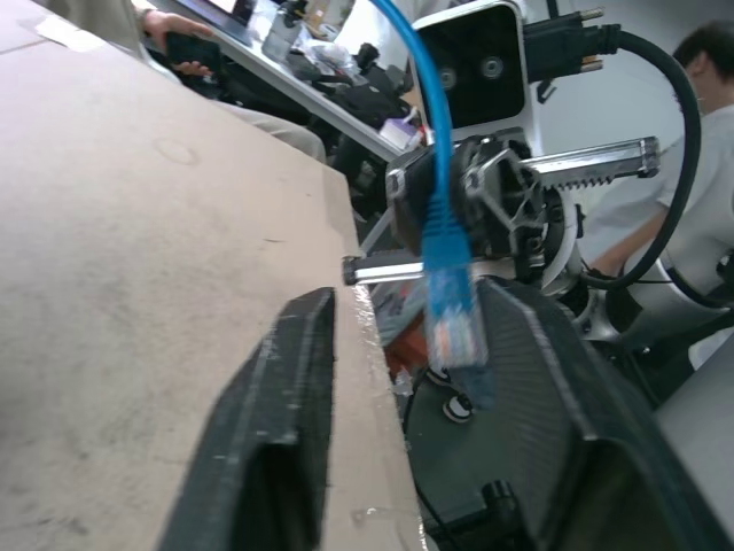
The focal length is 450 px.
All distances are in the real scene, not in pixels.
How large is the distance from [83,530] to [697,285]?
13.95 inches

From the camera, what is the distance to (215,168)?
469 mm

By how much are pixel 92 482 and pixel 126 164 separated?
27.5cm

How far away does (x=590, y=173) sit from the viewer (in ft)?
0.485

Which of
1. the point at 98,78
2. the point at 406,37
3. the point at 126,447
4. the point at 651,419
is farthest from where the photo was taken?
the point at 98,78

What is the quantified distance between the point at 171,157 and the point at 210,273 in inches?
6.59

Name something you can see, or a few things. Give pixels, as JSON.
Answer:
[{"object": "clear plug", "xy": [455, 327]}]

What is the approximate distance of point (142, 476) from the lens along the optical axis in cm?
20.3

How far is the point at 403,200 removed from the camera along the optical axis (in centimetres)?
11.9

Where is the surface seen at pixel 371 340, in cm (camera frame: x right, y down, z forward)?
(0.3, 5.4, 38.7)

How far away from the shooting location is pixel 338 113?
43.43 inches

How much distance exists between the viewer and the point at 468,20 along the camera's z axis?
0.172 meters

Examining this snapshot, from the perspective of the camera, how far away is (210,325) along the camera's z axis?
0.970ft

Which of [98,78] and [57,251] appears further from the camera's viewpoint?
[98,78]

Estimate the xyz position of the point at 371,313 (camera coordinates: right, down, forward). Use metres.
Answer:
(0.004, 0.034, 0.421)

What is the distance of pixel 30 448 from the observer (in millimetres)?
192

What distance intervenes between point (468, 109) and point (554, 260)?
7.3 cm

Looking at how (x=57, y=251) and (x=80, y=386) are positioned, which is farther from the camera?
(x=57, y=251)
